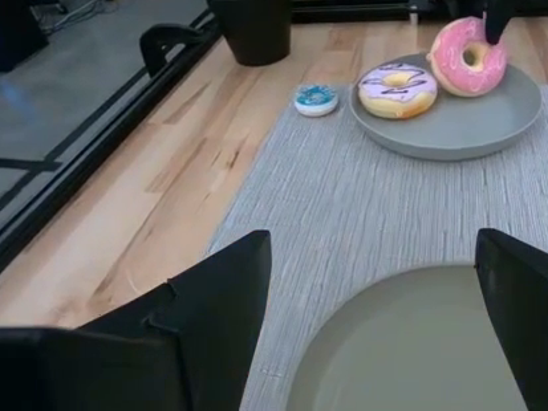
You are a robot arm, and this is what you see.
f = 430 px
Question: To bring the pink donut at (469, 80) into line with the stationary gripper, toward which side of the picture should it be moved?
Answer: Left

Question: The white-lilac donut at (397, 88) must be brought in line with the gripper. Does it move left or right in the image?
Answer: Left

